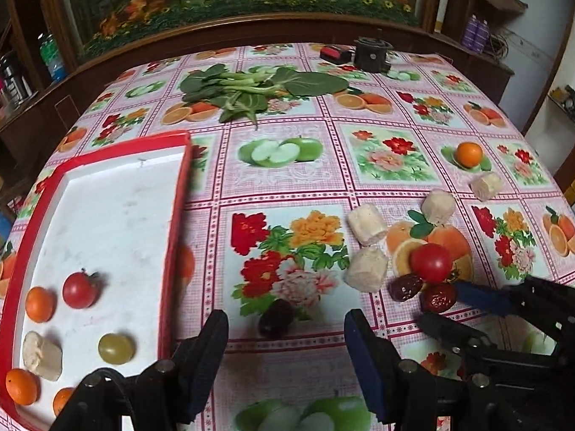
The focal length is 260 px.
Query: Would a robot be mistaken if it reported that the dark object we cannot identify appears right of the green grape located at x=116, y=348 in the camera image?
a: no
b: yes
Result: a
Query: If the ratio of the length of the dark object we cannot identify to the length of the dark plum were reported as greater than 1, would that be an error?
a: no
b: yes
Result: a
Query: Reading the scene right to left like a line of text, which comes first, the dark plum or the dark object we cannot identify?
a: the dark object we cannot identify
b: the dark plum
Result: a
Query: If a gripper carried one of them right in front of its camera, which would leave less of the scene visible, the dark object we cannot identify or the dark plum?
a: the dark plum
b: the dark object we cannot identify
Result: b
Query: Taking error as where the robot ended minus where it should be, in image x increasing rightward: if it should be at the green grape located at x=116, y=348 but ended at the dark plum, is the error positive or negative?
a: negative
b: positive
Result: b
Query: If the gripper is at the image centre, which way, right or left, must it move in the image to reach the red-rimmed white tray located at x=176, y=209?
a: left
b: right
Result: a
